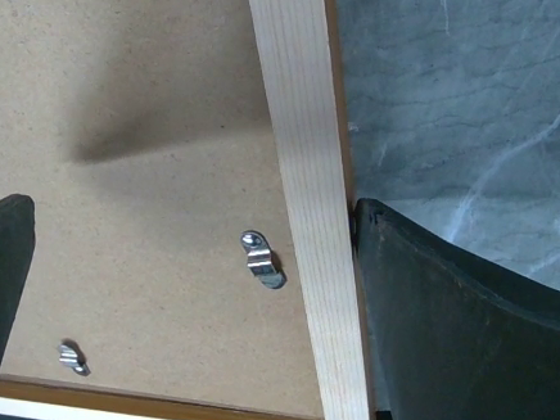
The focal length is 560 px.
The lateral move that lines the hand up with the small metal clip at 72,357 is 0.051 m left.
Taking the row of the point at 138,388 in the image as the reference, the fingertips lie above it.
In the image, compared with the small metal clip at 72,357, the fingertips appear higher.
